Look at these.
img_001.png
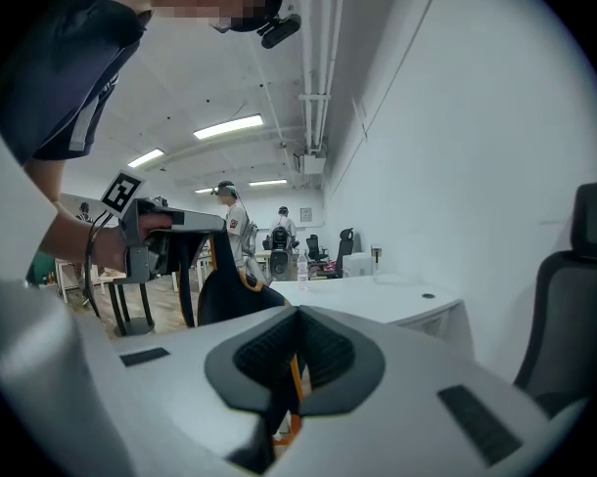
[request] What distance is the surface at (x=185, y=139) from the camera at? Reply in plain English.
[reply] The depth of the surface at (x=185, y=139) is 2.65 m.
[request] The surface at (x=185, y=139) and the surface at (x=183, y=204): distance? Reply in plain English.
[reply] From the surface at (x=185, y=139) to the surface at (x=183, y=204) it is 2.90 m.
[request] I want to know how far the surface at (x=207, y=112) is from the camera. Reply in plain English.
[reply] The distance between the lens and the surface at (x=207, y=112) is 2.07 m.
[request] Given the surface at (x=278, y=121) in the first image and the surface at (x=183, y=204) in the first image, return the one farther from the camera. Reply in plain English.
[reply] Of the surface at (x=278, y=121) in the first image and the surface at (x=183, y=204) in the first image, the one with the larger depth is the surface at (x=183, y=204) in the first image.
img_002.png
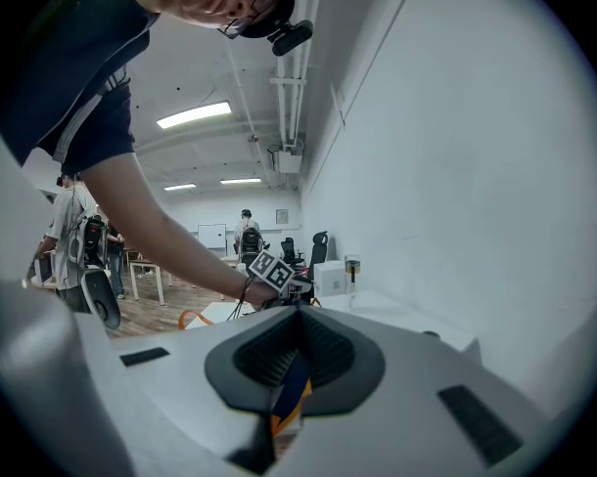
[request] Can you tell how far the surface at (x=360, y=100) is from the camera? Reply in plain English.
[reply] The surface at (x=360, y=100) has a depth from the camera of 0.77 m.
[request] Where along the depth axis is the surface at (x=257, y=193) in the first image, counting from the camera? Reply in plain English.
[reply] The range from the camera to the surface at (x=257, y=193) in the first image is 5.11 m.
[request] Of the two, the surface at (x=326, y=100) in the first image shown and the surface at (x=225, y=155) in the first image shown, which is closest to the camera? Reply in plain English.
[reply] Of the surface at (x=326, y=100) in the first image shown and the surface at (x=225, y=155) in the first image shown, nearest the camera position is the surface at (x=326, y=100) in the first image shown.
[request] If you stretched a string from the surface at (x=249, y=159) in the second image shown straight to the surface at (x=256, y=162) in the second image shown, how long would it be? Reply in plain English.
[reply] The surface at (x=249, y=159) in the second image shown and the surface at (x=256, y=162) in the second image shown sit about 0.24 m from each other.
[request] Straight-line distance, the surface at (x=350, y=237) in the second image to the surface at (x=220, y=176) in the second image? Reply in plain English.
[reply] The vector from the surface at (x=350, y=237) in the second image to the surface at (x=220, y=176) in the second image has a length of 4.64 m.
